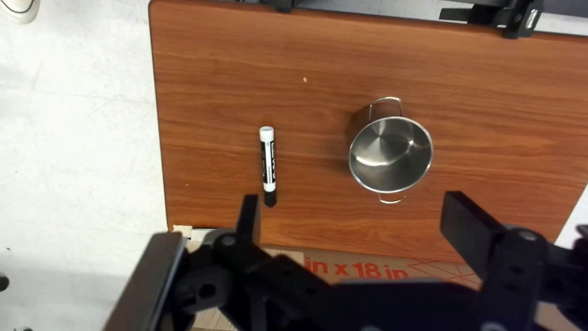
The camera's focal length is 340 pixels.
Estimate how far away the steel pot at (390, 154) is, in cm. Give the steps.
True size ≈ 10.6 cm
Edges: (357, 116), (415, 183)
Size in pixels = √((415 − 357)² + (183 − 116)²) = 89 px
Distance = focal length × true size ÷ size in pixels = 340 × 10.6 ÷ 89 = 40.5 cm
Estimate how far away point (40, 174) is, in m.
1.321
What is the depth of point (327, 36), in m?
0.387
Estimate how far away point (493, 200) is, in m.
0.476
